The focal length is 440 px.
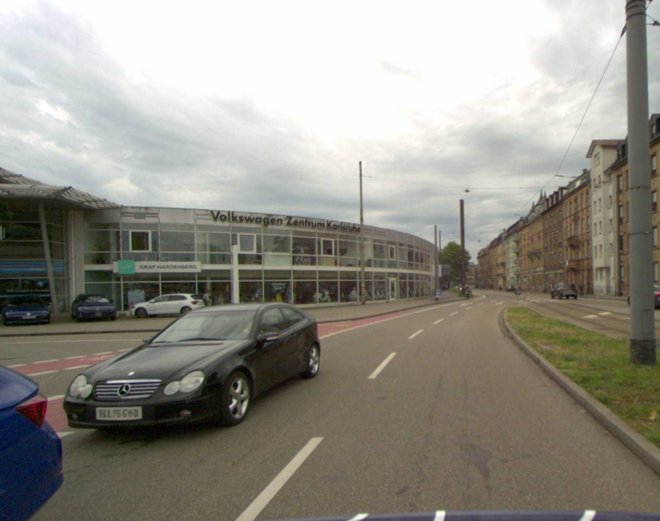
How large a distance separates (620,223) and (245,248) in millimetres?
36920

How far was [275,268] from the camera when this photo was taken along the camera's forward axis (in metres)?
35.5

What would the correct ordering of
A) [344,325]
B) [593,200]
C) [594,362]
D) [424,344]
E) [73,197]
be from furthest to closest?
[593,200] > [73,197] > [344,325] > [424,344] > [594,362]

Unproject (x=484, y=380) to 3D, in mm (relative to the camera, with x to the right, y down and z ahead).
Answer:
(2690, 2077, 7166)

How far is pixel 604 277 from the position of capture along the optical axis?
46673 mm

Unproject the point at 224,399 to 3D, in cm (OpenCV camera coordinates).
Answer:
(-109, 157, 530)

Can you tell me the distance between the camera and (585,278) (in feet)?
175

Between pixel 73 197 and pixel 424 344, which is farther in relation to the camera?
pixel 73 197

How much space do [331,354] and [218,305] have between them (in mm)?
25373

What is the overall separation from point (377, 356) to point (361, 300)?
101ft

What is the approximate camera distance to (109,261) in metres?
35.8

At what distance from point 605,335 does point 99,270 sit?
31327 mm

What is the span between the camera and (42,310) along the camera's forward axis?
2769 cm

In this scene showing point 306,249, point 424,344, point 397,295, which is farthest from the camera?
point 397,295

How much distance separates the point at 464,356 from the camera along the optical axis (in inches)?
385

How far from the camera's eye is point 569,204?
60578 mm

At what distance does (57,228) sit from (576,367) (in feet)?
112

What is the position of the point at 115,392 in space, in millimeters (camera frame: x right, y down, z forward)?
(-2045, 1349, 5064)

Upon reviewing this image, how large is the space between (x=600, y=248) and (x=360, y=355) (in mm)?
47361

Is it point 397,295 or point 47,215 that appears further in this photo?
point 397,295

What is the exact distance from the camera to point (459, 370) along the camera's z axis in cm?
822

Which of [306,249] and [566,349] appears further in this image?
[306,249]

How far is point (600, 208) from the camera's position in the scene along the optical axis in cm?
4689
